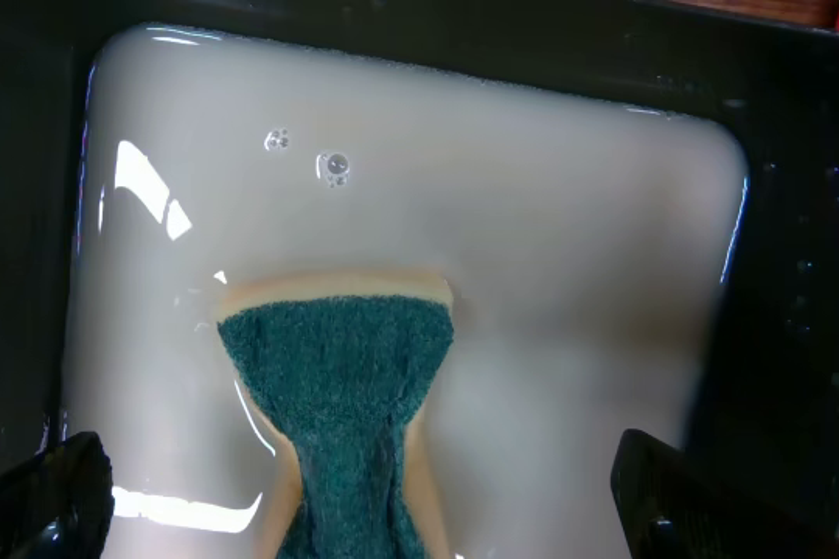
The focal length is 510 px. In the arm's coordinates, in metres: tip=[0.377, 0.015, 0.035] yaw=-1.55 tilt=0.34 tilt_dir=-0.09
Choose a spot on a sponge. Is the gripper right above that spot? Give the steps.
Sponge: pixel (336, 339)
Where the gripper would land: (356, 427)
Offset right in the image ≈ -0.005 m
Offset up in the image ≈ 0.019 m
Image right, in the arm's axes = (cos(yaw), sin(yaw)) = (cos(-1.55), sin(-1.55)) = (0.021, -1.000)
Image up, in the arm's axes = (-sin(yaw), cos(yaw)) = (1.000, 0.021)
Move = offset right * image right + offset up * image up = -0.005 * (0.021, -1.000) + 0.019 * (1.000, 0.021) = (0.019, 0.005) m
Goal = tip + move = (0.377, 0.015) + (0.019, 0.005) = (0.396, 0.020) m
Distance to move = sqrt(0.019^2 + 0.005^2) = 0.01965 m
Lined up (within 0.02 m)? 0.01965 < 0.02, so yes
